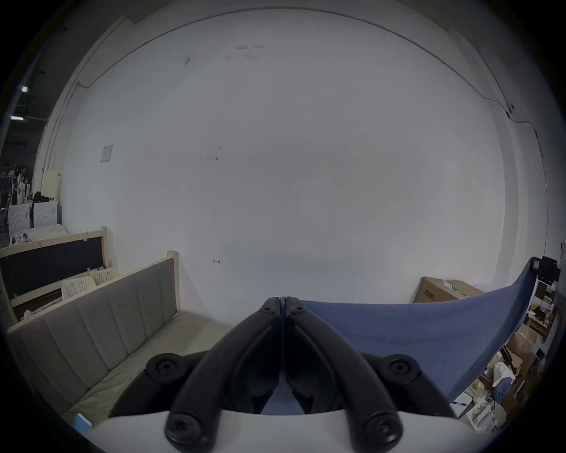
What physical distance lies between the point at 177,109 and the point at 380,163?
1.291m

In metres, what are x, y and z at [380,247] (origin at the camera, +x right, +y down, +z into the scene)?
(0.524, 0.111, 0.804)

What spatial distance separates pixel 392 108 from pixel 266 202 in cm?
96.9

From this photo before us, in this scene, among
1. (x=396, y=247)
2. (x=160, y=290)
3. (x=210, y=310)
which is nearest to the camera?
(x=160, y=290)

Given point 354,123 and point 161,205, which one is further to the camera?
point 161,205

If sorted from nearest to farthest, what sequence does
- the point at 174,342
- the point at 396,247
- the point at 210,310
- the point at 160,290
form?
the point at 174,342 < the point at 160,290 < the point at 396,247 < the point at 210,310

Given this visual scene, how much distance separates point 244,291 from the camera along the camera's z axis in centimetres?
86.4

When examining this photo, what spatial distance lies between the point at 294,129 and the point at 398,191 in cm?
65.3

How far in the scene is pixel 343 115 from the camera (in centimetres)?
74.4

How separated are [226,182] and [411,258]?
3.747ft

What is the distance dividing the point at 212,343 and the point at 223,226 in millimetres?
629

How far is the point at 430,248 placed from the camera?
2.575 feet

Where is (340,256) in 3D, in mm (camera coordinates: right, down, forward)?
(291, 151, 819)

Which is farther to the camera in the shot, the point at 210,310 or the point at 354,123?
the point at 210,310

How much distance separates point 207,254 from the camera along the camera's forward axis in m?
0.855

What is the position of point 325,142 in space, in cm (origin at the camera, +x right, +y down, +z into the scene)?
(21.4, -43.1, 76.8)

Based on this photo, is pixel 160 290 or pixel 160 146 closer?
pixel 160 290

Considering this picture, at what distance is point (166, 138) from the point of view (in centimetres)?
80.3

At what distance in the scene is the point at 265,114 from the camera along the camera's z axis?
2.515ft

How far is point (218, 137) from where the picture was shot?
0.791m

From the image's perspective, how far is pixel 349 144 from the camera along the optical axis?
2.496 ft

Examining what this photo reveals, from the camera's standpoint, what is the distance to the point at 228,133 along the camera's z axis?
0.787 m

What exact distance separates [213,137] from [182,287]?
91.4 centimetres
